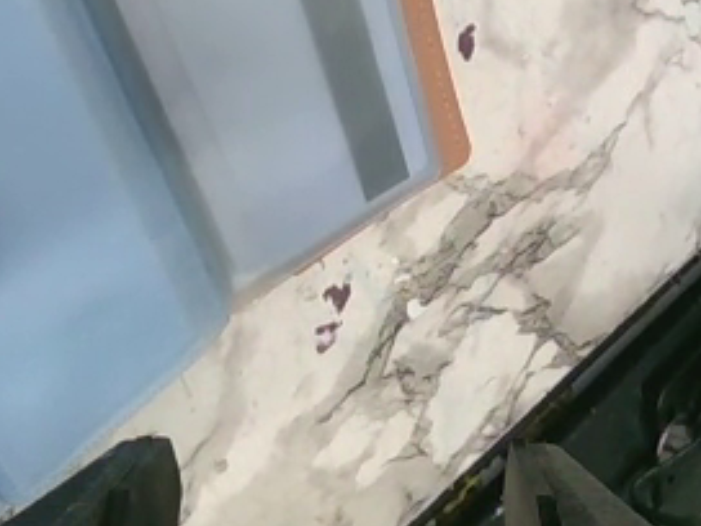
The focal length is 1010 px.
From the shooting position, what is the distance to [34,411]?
19.1 centimetres

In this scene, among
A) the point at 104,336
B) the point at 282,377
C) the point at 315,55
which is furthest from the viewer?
the point at 282,377

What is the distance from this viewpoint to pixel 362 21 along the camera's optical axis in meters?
0.225

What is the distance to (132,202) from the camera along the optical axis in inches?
7.93

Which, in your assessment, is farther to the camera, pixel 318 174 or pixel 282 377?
pixel 282 377

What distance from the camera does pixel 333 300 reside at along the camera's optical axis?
271 mm

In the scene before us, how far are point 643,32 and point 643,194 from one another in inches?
2.44

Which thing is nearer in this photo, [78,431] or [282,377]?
[78,431]

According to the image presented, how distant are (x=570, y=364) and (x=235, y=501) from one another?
16.1 centimetres

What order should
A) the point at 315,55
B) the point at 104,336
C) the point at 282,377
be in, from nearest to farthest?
the point at 104,336
the point at 315,55
the point at 282,377

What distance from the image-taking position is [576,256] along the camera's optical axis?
35.7cm

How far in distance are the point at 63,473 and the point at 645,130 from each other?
0.251m

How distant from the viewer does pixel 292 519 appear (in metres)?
0.280

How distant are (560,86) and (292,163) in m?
0.129

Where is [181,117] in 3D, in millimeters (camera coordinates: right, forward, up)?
(-34, 207, 29)

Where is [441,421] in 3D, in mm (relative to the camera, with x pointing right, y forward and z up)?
(29, 321, -51)

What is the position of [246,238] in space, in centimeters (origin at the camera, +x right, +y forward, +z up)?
(-2.3, 22.7, 0.5)

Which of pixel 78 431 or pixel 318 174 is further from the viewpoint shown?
pixel 318 174

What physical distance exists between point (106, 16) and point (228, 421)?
0.348 ft

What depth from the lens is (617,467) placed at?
0.422 meters

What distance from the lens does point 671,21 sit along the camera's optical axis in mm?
364

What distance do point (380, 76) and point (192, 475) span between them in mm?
106

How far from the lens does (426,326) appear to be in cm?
30.3
